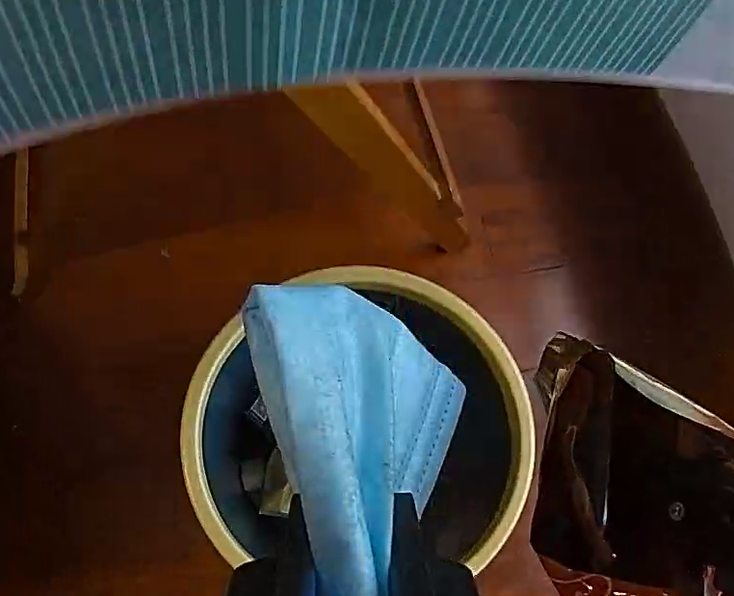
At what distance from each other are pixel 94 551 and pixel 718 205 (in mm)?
840

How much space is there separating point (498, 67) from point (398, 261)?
19.84 inches

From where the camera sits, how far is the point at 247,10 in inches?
4.87

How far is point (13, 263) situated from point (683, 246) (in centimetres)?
85.2

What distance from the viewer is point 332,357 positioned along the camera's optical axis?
0.111m

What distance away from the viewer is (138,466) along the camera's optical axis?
1.827ft

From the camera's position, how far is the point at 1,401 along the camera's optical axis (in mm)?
545

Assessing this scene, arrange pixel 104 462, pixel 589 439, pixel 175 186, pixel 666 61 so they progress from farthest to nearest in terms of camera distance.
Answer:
pixel 175 186, pixel 104 462, pixel 666 61, pixel 589 439

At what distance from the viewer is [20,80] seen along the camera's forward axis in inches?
4.68

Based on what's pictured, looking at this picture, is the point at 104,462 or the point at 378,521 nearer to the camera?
the point at 378,521

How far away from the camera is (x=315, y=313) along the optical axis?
0.119 meters

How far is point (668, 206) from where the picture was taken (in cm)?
75.8

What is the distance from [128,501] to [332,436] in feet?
1.754

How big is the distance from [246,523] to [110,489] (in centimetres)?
24.4

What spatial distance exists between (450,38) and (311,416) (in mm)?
109

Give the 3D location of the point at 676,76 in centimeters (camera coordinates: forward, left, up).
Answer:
(18.5, -11.2, 8.3)

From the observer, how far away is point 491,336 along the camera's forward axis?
0.415 m

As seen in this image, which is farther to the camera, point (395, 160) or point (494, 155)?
point (494, 155)

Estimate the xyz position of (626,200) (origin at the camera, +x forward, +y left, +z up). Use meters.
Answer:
(0.765, -0.359, 0.141)

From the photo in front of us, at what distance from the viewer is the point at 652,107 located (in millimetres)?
789

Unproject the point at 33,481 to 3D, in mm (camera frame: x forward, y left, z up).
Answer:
(529, 348, -185)

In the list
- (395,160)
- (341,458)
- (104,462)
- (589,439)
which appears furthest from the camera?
(104,462)

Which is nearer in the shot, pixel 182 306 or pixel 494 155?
pixel 182 306
